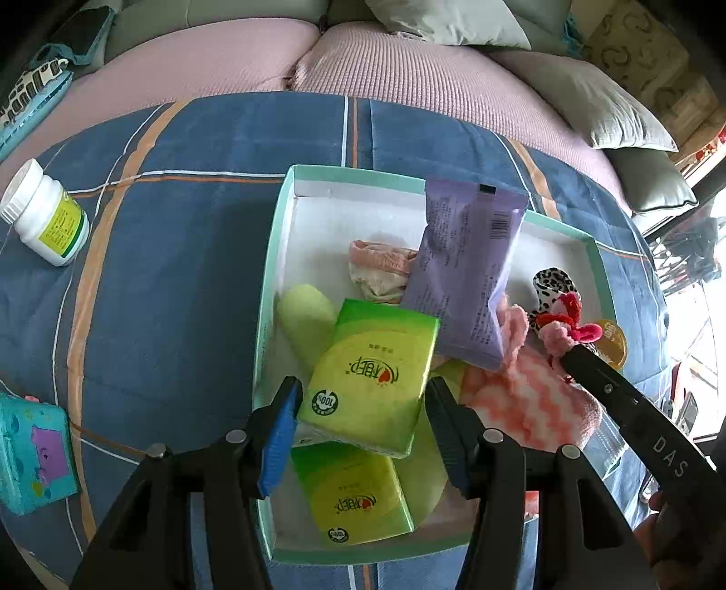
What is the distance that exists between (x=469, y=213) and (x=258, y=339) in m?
0.130

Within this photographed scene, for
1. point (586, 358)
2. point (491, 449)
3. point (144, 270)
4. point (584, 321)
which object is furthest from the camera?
point (584, 321)

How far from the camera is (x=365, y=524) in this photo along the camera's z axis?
109 mm

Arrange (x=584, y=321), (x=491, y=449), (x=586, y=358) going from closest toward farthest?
(x=491, y=449), (x=586, y=358), (x=584, y=321)

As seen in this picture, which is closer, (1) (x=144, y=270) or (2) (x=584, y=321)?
(1) (x=144, y=270)

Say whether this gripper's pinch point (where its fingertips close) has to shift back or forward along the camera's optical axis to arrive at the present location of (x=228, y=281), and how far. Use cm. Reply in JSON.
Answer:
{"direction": "forward", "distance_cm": 2.9}

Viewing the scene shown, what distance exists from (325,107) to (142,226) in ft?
0.678

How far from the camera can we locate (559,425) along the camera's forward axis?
10.8cm

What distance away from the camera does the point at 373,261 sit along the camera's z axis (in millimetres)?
149

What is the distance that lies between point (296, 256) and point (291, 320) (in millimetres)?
45

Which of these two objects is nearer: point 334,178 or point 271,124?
point 334,178

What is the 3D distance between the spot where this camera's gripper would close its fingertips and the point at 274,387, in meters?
0.050

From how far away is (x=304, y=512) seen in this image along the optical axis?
0.125 metres

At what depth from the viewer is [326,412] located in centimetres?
10.2

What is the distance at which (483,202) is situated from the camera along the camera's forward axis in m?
0.139

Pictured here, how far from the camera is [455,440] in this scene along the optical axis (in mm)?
78

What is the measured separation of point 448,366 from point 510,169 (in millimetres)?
248

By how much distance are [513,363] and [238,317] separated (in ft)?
0.522

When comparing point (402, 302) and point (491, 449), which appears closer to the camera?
point (491, 449)

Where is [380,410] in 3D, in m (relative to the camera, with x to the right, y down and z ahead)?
(0.007, 0.038, 0.103)

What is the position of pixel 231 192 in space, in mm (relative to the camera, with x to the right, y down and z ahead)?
(-98, -90, 178)

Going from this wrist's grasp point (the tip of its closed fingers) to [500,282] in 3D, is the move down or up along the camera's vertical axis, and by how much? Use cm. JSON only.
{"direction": "up", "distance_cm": 5.0}

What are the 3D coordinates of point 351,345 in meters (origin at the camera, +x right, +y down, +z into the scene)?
(-0.004, 0.014, 0.116)

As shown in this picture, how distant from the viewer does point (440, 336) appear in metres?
0.132

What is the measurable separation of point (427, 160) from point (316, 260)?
0.479 feet

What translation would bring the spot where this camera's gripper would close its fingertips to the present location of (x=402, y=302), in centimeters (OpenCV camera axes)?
(2.1, -4.0, 1.0)

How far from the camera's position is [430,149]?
0.230 meters
